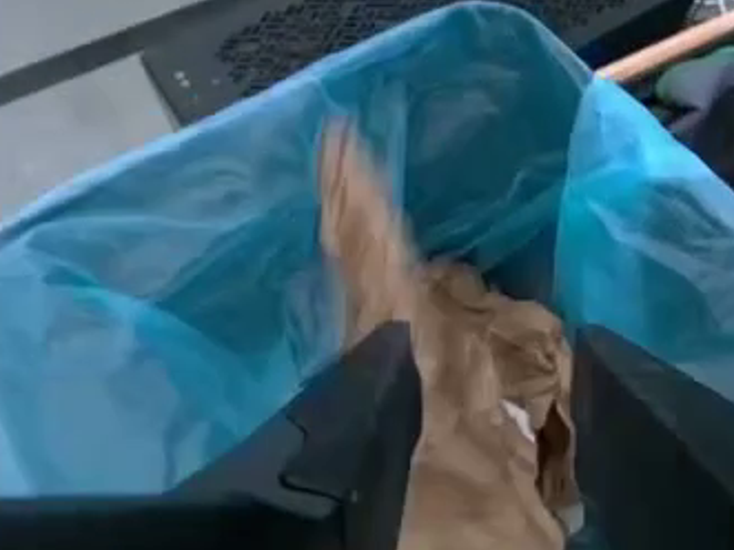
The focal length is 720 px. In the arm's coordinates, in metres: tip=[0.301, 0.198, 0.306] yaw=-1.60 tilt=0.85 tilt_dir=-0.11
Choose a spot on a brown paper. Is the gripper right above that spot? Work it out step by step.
Brown paper: pixel (488, 475)
Where the gripper would land: (427, 509)
Gap right in the image: about 0.020 m
Gap up in the image: about 0.011 m
Image right, in the arm's axes = (cos(yaw), sin(yaw)) = (cos(-1.60), sin(-1.60)) = (-0.029, -1.000)
Image up, in the arm's axes = (-sin(yaw), cos(yaw)) = (1.000, -0.029)
Move = gap right * image right + gap up * image up = 0.020 * (-0.029, -1.000) + 0.011 * (1.000, -0.029) = (0.010, -0.020) m
New position = tip + move = (0.301, 0.198) + (0.010, -0.020) = (0.311, 0.178) m
Length of the move = sqrt(0.010^2 + (-0.020)^2) = 0.022 m
Lined up (within 0.02 m)? 0.022 >= 0.02, so no
